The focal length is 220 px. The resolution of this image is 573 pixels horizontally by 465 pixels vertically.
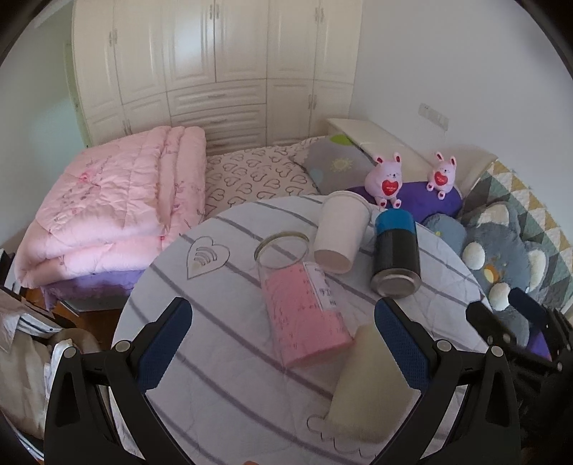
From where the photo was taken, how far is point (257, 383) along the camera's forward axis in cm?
17.7

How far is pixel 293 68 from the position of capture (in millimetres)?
1348

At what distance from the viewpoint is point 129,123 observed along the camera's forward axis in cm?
126.1

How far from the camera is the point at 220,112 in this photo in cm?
147.2

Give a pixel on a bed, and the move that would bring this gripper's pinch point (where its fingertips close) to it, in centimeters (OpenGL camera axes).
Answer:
(251, 175), offset (-16.5, 35.6, -102.3)

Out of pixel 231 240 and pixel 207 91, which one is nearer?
pixel 231 240

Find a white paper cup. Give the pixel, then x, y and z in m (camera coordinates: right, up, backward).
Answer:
[340,233], at (0.068, 0.003, -0.250)

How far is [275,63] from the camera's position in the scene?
1.29 meters

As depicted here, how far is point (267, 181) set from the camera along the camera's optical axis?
1.12 meters

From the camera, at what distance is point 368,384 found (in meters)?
0.13

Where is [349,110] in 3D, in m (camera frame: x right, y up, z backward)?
(0.616, 1.133, -1.710)

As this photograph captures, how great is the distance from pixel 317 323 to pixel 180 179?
821mm

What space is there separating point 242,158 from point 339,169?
1.998ft

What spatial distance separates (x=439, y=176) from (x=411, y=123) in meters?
0.73

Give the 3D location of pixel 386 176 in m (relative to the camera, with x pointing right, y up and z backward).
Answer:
(0.287, 0.162, -0.544)

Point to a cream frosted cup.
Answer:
[369,386]

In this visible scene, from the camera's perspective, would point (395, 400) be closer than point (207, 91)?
Yes

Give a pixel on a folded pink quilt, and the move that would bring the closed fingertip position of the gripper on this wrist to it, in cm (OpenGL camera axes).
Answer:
[115,207], offset (-56.2, 12.7, -45.5)

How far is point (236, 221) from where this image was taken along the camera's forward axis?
1.053ft

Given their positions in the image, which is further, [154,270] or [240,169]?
[240,169]

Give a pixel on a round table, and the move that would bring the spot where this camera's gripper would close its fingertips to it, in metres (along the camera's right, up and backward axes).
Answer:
[222,358], offset (-0.059, -0.088, -0.061)

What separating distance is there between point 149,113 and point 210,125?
0.52m
